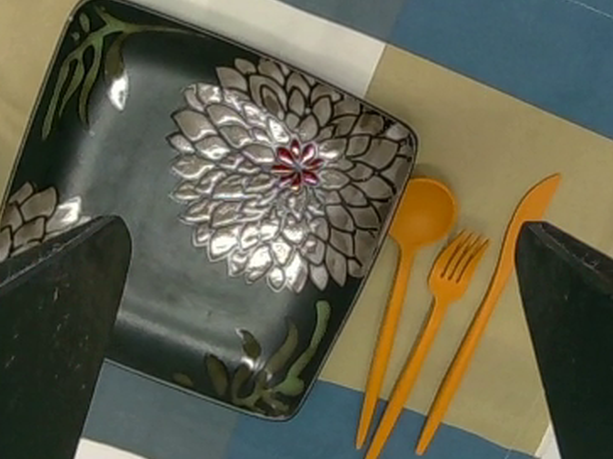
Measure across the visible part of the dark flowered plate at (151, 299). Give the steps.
True size ≈ 19.3 cm
Edge pixels: (24, 141), (363, 280)
Size in pixels = √((363 - 24)² + (280 - 141)²) = 366 px
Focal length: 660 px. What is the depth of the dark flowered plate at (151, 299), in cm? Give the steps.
Depth = focal length · true size / size in pixels = 660 · 19.3 / 366 = 34.8 cm
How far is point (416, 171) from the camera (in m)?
0.367
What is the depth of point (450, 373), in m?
0.391
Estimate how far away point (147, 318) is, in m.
0.375
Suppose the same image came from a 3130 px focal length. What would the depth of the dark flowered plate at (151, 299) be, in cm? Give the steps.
Depth = focal length · true size / size in pixels = 3130 · 19.3 / 366 = 165.1 cm
